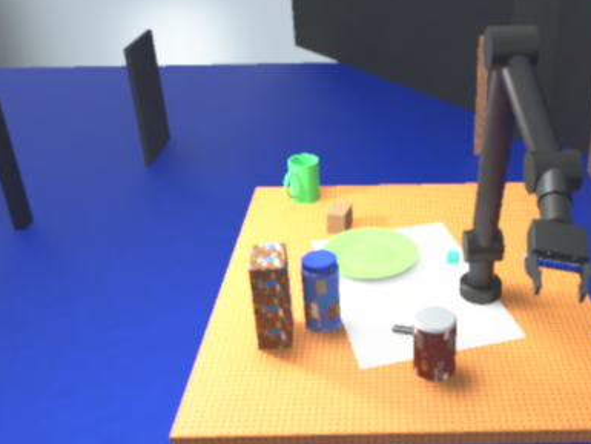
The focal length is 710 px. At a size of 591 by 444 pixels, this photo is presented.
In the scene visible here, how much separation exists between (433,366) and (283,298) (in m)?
0.28

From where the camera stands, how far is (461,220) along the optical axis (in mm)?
1668

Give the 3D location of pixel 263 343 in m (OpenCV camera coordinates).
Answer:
(-0.056, 0.218, 1.291)

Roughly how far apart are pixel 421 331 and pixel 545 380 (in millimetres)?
235

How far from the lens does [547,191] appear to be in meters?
0.96

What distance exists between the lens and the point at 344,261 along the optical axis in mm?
1536

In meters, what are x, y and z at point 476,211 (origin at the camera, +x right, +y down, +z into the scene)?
(0.329, -0.019, 1.264)

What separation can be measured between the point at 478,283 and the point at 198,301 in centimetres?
169.4

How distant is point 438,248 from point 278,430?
624mm

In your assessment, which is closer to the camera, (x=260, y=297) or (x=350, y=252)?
(x=260, y=297)

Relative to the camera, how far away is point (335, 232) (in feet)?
5.42

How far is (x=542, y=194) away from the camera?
960 mm

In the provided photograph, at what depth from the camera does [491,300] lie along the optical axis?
134.9cm

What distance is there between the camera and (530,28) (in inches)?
40.32

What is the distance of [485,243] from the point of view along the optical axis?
1299mm
